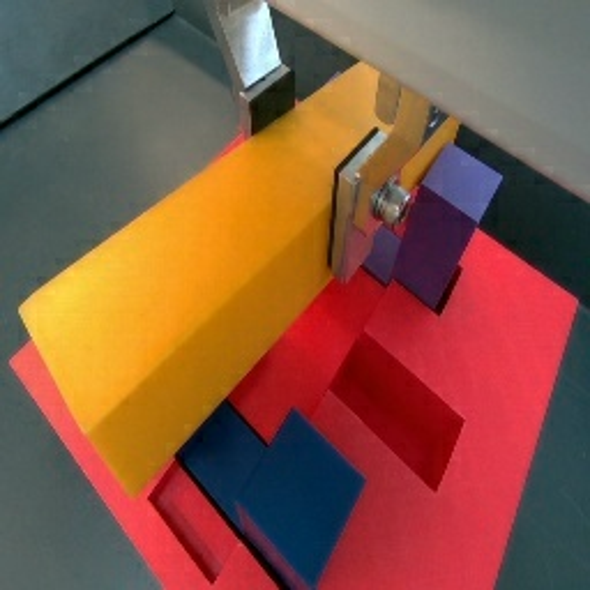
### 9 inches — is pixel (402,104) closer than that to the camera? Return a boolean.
true

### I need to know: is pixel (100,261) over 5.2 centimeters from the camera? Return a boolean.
true

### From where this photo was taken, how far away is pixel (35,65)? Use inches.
about 13.6 inches

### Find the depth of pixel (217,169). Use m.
about 0.120 meters

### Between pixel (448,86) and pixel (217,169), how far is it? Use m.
about 0.080 meters

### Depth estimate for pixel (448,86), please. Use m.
about 0.056 meters

